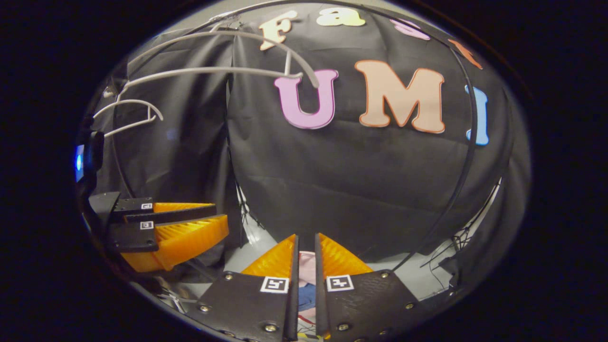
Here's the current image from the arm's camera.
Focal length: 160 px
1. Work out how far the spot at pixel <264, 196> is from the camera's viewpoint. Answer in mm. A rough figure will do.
803
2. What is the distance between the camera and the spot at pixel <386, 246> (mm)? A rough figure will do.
639
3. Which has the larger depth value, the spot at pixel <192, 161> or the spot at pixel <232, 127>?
spot at pixel <232, 127>
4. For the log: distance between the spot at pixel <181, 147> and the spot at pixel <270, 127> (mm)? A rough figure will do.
441
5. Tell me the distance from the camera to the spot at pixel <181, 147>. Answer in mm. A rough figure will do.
503
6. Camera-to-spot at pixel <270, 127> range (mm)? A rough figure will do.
654
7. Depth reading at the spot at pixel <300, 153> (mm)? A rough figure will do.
633
